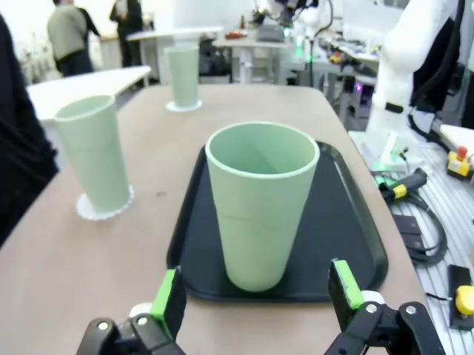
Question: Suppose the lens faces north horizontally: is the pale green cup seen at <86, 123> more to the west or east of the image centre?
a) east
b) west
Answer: b)

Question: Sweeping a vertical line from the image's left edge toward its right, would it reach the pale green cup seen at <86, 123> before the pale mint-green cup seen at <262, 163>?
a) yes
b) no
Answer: a)

